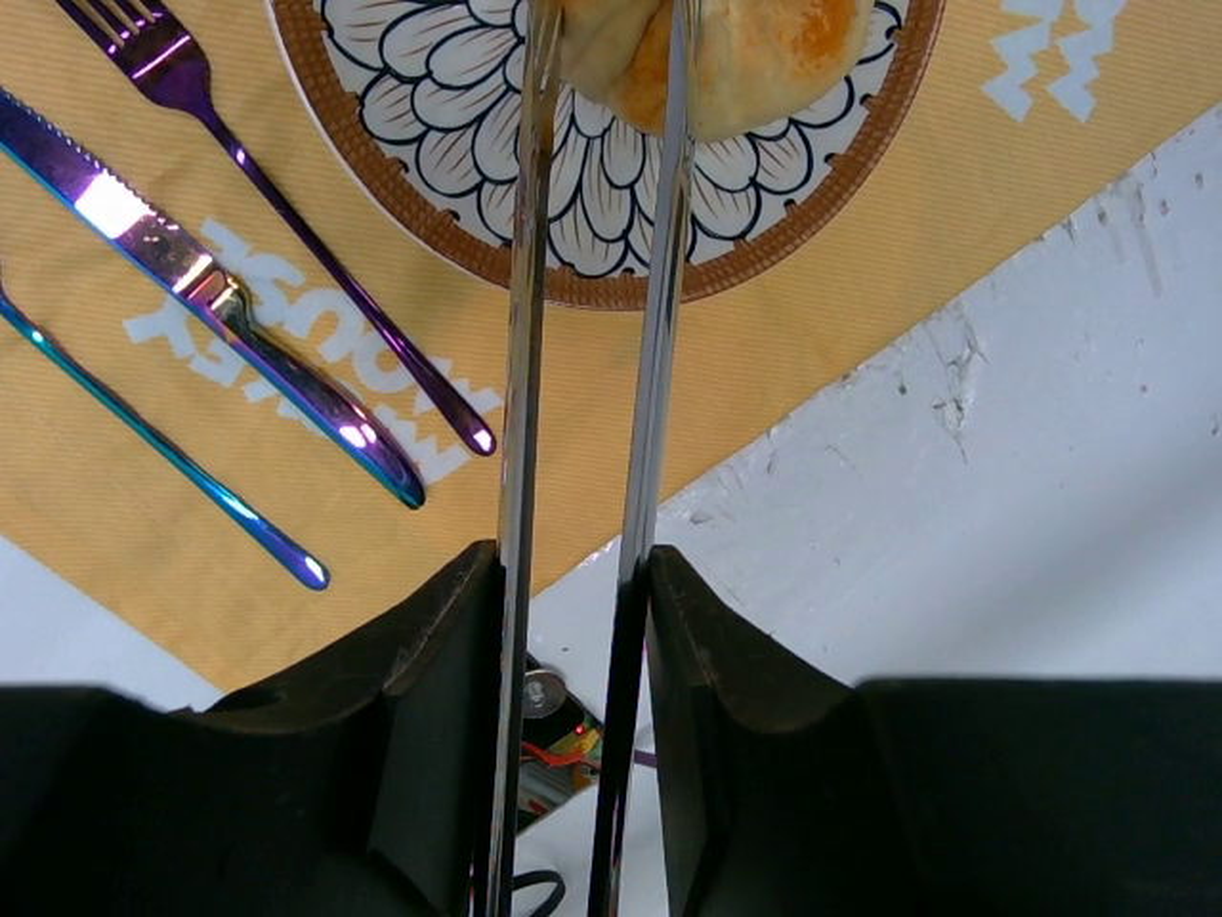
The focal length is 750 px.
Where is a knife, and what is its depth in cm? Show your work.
Pixel: (155, 243)
Edges: (194, 314), (230, 274)
Apparent size = √((230 − 194)² + (314 − 274)²) = 54 px
Actual size ≈ 1.9 cm
Depth = focal length × actual size / apparent size = 750 × 1.9 / 54 = 26.4 cm
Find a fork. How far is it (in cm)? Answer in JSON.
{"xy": [142, 37], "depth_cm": 22.4}
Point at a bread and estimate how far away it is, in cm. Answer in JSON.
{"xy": [770, 56], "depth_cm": 20.0}
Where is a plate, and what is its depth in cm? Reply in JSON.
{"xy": [409, 85], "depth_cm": 23.4}
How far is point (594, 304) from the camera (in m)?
0.255
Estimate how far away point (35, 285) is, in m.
0.246
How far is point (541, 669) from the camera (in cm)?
36.7
